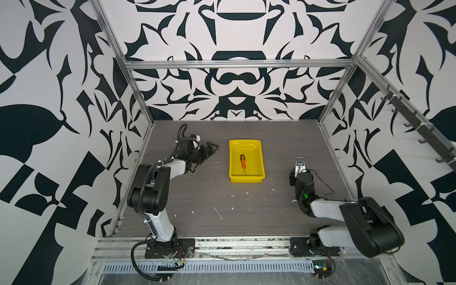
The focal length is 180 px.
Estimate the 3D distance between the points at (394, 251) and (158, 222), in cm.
63.0
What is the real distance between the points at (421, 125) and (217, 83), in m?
0.895
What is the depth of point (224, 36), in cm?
86.7
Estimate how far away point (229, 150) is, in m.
0.989
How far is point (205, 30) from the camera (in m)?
0.839
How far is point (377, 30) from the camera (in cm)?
81.7
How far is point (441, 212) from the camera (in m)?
0.570
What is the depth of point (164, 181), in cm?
50.7
